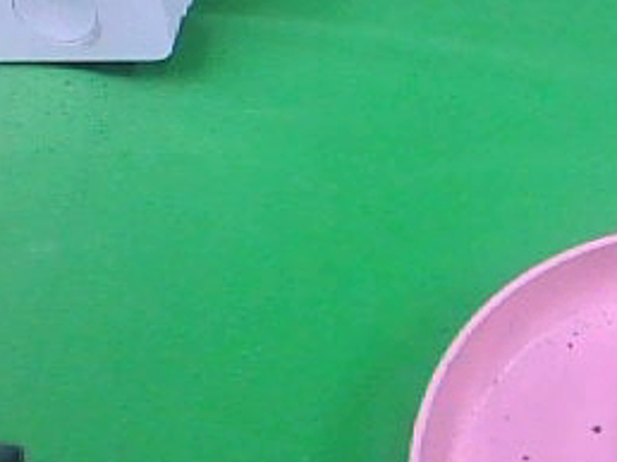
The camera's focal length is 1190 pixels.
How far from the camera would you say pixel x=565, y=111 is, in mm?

The distance from the camera to pixel x=565, y=111 is 506 mm.

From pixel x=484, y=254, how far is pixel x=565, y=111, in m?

In the real scene, pixel x=484, y=254 and pixel x=565, y=111 are separated by 0.088 m, point to point.

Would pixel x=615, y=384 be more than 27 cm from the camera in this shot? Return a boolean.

True

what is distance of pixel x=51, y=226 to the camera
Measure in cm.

The estimated depth of pixel x=51, y=226 from the camera is 48.9 cm.

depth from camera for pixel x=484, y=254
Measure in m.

Measured from the camera, pixel x=484, y=254 is 0.458 m away.

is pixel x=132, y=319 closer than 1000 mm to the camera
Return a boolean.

True

